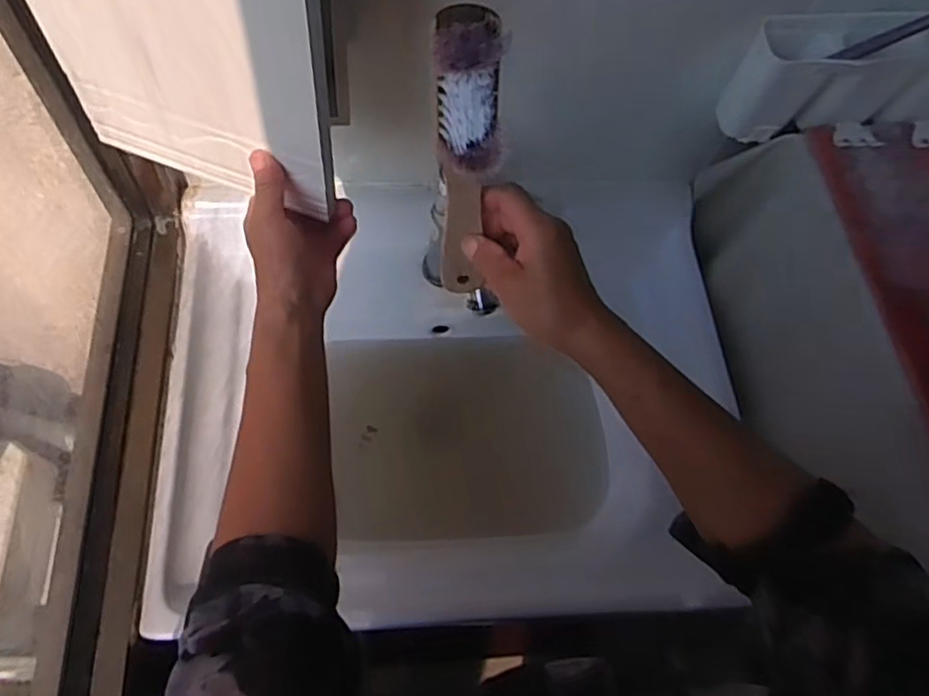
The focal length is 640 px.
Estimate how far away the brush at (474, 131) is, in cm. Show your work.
Opposite edges: (469, 3), (469, 292)
Real size across the line of sight ≈ 18.7 cm
Size in the image = 292 − 3 = 289 px
Depth = focal length × real size ÷ size in the image = 640 × 18.7 ÷ 289 = 41.4 cm
